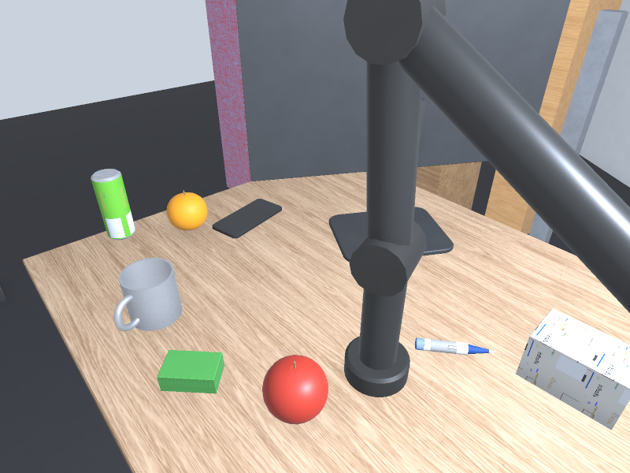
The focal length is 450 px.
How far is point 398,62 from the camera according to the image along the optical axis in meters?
0.38

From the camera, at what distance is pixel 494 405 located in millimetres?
572

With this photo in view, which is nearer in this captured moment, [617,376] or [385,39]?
[385,39]

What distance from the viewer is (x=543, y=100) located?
2.04 meters

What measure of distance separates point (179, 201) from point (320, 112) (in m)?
0.34

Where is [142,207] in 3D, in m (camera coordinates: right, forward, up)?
(-1.044, 2.709, 0.174)

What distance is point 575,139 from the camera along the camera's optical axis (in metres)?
2.01

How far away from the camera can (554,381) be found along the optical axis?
573mm

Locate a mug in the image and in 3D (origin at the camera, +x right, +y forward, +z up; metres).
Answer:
(149, 301), at (-0.242, 0.651, -0.095)

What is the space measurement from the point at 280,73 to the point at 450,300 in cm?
45.6

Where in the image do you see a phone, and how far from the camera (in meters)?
(246, 218), 0.946 meters

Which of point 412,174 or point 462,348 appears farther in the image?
point 462,348

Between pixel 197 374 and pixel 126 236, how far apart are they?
42.3 centimetres

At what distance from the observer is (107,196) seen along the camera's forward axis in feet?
2.74

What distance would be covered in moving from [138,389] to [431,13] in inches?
21.84

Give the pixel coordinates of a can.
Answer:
(113,203)

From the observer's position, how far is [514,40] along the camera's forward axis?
73.9cm

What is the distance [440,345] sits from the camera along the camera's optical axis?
63.8cm

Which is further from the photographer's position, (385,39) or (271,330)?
(271,330)

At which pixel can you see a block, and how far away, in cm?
[191,371], 58.1 cm

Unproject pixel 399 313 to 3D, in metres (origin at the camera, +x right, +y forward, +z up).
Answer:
(0.101, 0.531, -0.091)
